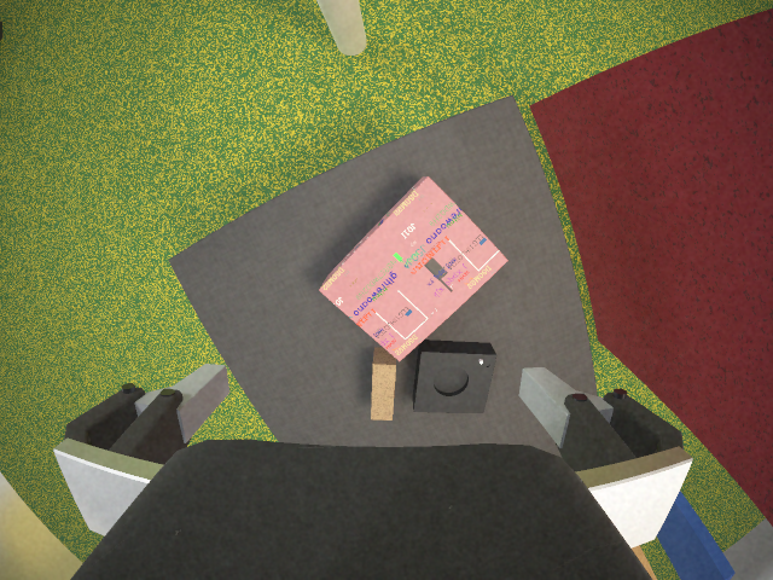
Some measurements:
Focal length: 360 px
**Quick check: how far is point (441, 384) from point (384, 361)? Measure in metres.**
around 0.10 meters

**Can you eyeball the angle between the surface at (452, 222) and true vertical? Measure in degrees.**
around 90°

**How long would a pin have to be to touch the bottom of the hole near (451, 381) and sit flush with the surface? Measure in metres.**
around 0.01 meters

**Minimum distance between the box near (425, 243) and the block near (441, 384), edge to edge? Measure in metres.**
around 0.02 meters

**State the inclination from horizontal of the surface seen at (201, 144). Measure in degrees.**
around 0°

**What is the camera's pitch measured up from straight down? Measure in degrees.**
around 17°

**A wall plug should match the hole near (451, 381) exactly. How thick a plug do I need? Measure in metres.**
around 0.05 meters

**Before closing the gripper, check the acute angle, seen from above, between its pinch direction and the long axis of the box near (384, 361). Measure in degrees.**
around 88°

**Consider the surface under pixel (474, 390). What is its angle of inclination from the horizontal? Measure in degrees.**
around 1°

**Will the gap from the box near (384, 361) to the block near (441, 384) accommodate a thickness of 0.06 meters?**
no

